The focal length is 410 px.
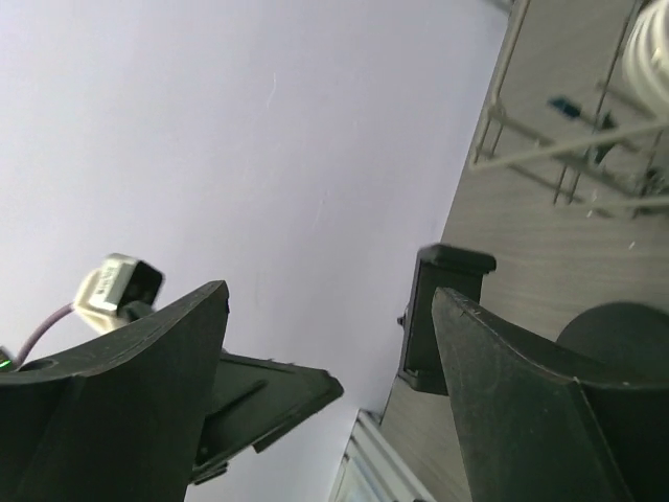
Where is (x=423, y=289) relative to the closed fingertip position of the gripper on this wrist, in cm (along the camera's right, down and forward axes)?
(4.8, 0.2, 5.9)

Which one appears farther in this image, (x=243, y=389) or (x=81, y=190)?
(x=81, y=190)

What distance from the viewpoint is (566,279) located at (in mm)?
364

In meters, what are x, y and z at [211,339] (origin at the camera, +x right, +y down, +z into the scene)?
(-0.041, 0.029, 0.135)

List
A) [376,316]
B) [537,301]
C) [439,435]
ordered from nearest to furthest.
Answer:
[537,301] → [439,435] → [376,316]

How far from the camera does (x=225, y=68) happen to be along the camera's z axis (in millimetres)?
574

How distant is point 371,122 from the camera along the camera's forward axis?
638 millimetres

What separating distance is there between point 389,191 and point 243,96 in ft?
0.855

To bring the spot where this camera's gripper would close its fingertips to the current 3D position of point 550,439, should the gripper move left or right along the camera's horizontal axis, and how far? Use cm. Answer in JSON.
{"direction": "right", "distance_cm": 4.0}

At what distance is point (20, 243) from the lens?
0.512m

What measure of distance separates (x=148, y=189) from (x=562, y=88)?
526 millimetres

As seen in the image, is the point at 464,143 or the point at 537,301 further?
the point at 464,143

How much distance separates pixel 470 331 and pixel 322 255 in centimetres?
51.7

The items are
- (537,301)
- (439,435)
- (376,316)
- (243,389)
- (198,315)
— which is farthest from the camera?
(376,316)

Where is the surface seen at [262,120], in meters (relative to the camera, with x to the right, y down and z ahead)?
(-0.106, -0.188, 0.592)

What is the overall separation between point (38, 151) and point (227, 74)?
26.3 cm

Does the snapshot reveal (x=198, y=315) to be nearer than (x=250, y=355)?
Yes

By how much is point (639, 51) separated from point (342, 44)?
0.485 m

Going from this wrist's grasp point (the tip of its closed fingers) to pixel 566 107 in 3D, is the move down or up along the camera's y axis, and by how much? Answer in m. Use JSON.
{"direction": "up", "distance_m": 0.110}

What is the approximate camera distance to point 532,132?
45.0 centimetres

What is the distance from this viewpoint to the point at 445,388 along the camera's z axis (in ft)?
0.635

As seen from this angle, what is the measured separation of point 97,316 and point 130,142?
0.360 metres

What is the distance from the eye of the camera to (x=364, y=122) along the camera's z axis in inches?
24.99

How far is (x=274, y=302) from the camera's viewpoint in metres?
0.608

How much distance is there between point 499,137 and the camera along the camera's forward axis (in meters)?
0.538

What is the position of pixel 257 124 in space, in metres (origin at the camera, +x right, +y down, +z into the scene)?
(-0.113, -0.181, 0.591)

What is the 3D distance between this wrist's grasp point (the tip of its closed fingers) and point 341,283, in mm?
487
